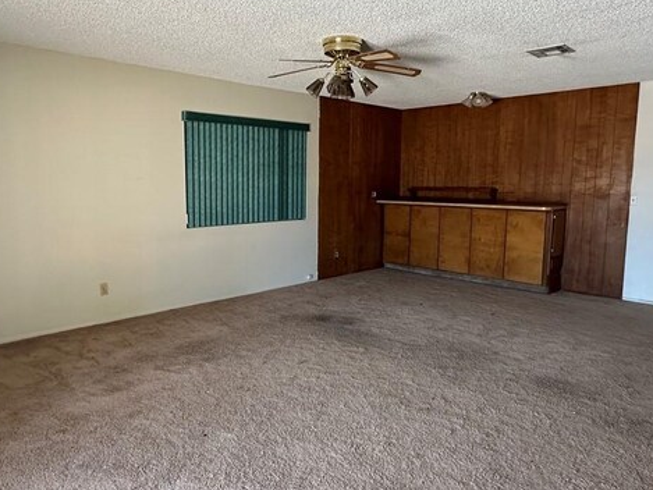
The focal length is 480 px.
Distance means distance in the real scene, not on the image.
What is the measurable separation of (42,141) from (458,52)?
3367mm

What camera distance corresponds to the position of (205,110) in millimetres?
4637

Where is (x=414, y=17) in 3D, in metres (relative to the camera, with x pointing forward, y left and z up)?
(2.97, -0.54, 1.41)

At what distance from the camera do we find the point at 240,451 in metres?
2.22

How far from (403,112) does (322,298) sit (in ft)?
11.0

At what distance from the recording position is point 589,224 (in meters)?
5.63

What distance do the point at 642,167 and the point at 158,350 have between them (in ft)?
16.7

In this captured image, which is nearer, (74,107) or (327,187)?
(74,107)

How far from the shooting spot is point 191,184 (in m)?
4.60

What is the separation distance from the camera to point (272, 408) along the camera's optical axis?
2.64m

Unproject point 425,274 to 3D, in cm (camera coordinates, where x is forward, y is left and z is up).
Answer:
(652, -130, -39)

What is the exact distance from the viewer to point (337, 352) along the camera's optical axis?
3.53 metres

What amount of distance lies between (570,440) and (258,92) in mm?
4171

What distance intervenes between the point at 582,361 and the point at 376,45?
269cm

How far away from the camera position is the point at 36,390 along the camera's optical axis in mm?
2757

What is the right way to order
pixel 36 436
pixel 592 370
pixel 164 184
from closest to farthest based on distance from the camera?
pixel 36 436
pixel 592 370
pixel 164 184

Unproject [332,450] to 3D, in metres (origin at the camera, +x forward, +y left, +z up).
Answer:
(2.27, -0.02, -0.95)

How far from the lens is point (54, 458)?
2.10 m

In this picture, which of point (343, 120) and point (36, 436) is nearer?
point (36, 436)

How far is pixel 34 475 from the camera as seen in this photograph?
6.47ft

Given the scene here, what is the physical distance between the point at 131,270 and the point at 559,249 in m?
4.69

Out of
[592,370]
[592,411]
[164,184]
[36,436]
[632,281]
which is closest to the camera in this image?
[36,436]
